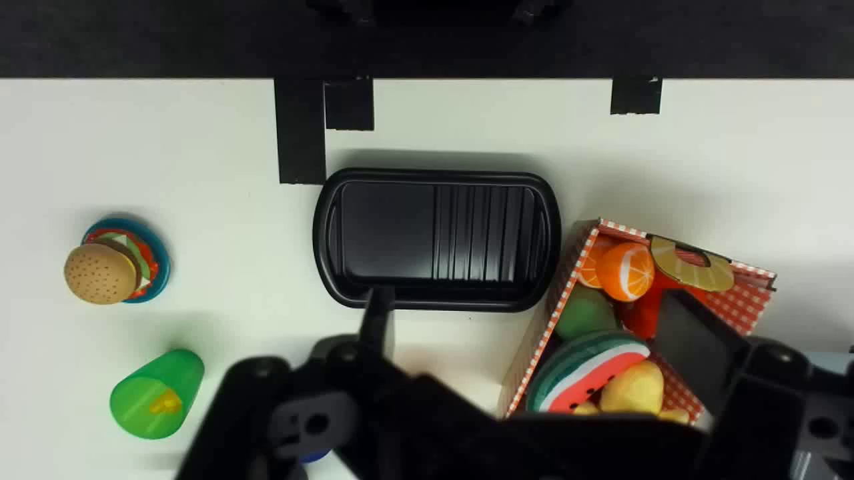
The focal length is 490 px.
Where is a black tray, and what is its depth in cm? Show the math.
Pixel: (387, 229)
Opposite edges: (312, 236), (561, 243)
Size in pixels = sqrt((561 - 312)**2 + (243 - 236)**2) = 249 px
Actual size ~ 26.0 cm
Distance from the camera = focal length * actual size / size in pixels = 490 * 26.0 / 249 = 51.2 cm
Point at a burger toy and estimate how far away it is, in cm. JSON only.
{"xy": [101, 273], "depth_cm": 48.7}
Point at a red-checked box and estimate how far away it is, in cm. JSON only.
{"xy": [558, 309], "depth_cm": 45.6}
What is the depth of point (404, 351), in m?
0.582
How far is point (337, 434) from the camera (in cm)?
11.6
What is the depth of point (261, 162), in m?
0.521
